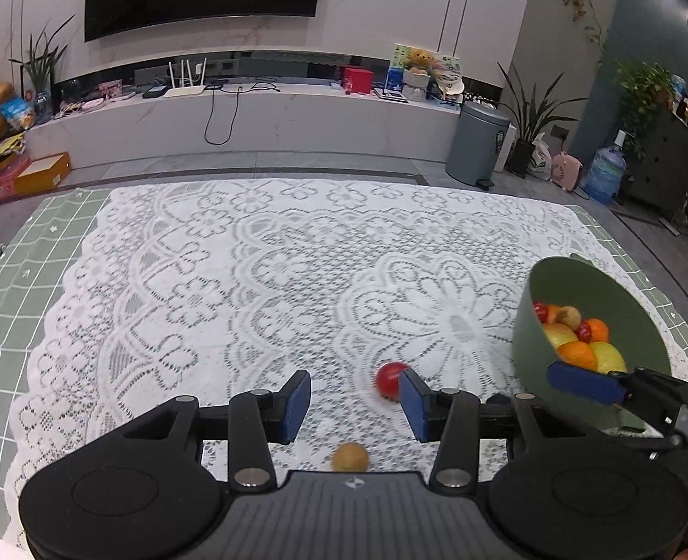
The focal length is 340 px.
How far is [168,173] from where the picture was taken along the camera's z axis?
139.2 cm

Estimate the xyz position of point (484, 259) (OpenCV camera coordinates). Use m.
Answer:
(0.193, -0.029, 0.443)

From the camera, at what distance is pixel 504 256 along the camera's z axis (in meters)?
0.457

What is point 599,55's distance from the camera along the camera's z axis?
1.518 metres

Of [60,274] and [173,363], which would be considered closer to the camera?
[173,363]

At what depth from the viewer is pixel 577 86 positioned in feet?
5.621

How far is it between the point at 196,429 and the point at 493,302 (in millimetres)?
372

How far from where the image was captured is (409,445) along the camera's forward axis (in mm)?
244

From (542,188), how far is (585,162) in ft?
2.627

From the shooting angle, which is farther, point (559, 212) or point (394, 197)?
point (559, 212)

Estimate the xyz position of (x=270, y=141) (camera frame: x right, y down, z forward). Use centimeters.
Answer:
(-36.6, -69.1, 158.5)

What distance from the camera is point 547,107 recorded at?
1641mm

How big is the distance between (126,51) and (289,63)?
0.938 metres

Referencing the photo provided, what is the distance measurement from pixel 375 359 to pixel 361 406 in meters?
0.050

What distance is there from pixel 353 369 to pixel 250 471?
23.5cm

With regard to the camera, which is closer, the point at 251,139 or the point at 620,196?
the point at 251,139

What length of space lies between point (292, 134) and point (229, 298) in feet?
4.779

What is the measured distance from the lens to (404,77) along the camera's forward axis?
1617mm

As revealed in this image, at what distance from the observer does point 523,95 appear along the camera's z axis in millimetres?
1681

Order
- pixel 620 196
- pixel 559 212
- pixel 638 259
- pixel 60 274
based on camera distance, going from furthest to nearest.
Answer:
pixel 620 196, pixel 638 259, pixel 559 212, pixel 60 274

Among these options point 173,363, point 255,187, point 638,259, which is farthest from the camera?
point 638,259

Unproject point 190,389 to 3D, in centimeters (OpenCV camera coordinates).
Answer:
(-12.8, 8.9, 25.5)

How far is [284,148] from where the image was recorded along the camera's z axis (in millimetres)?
1625
